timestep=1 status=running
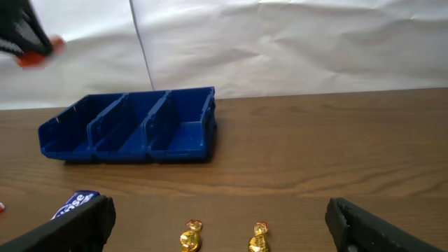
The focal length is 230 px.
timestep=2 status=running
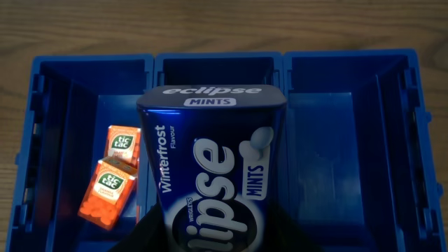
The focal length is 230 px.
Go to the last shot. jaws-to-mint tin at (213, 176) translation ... 2 mm to the left, then 33 mm up, then 24 mm back.
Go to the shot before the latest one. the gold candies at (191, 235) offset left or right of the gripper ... 39 mm to the left.
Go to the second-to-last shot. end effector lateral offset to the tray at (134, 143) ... 186 mm to the left.
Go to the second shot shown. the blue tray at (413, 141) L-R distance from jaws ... 136 mm to the right.
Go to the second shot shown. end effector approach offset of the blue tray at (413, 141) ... 70 mm.
